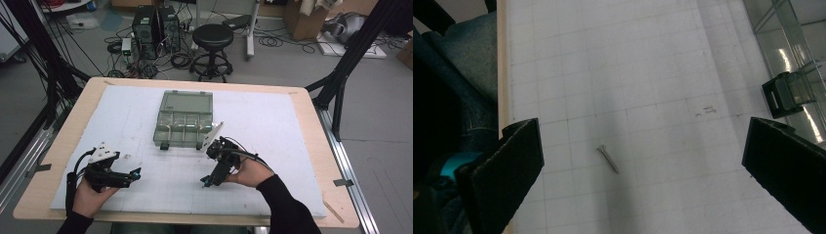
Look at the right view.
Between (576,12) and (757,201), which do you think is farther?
(576,12)

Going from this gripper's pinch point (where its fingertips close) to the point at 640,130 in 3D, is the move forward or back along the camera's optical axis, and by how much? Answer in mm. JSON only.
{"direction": "forward", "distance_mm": 51}

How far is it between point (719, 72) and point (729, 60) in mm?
14

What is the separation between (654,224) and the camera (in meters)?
0.147

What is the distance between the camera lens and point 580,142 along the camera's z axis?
0.166 m

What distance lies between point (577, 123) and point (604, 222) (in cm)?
7.7

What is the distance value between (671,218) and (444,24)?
0.568m

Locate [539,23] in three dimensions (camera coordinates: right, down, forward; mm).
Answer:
(-74, -86, 195)

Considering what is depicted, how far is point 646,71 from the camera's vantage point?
174 mm

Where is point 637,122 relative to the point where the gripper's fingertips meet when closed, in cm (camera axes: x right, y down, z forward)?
(0.5, -0.2, 5.3)

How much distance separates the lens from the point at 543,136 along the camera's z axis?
170 mm

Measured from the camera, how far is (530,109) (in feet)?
0.580

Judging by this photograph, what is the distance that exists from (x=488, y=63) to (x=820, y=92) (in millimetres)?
327

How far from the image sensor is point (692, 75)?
16.9 cm

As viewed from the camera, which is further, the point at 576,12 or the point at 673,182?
the point at 576,12

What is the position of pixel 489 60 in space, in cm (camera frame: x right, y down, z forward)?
(-16.8, -7.2, 27.2)

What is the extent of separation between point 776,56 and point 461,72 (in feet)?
1.131

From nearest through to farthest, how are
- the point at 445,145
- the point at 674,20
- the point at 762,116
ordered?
the point at 762,116 < the point at 674,20 < the point at 445,145

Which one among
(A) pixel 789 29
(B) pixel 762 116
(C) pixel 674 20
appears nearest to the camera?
(A) pixel 789 29

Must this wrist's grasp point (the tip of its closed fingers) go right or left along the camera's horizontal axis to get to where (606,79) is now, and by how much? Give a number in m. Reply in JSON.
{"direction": "left", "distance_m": 0.020}

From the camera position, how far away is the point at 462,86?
0.266 meters

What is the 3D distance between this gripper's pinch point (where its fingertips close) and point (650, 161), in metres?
0.054

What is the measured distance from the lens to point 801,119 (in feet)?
0.495

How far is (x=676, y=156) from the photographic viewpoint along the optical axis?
0.156 meters

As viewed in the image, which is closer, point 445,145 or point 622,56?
point 622,56

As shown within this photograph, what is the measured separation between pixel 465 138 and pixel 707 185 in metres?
0.275

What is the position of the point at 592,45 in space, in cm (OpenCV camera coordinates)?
(-2.3, -6.2, 18.5)
